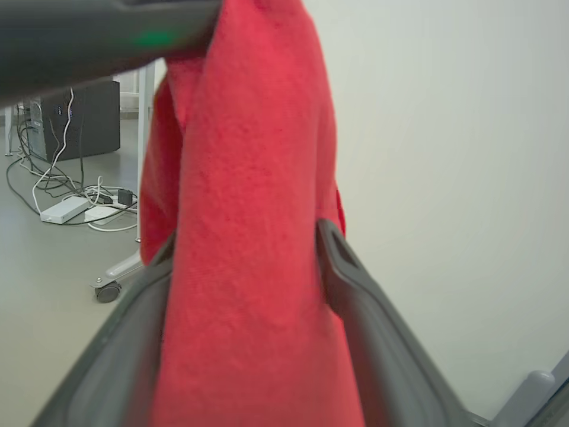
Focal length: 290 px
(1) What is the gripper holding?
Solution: The gripper is holding a piece of red fabric.
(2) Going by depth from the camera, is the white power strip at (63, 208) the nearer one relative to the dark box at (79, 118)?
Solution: Yes.
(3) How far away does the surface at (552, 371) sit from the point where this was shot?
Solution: 54.2 cm.
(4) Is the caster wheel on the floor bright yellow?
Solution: No, the caster wheel is dark.
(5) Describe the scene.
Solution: A piece of red cloth hangs in front of the camera between dark gripper fingers. Behind it are a pale wall and a grey floor. On the left, a dark boxy object sits near tangled cables and white power strips.
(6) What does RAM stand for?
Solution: Random access memory
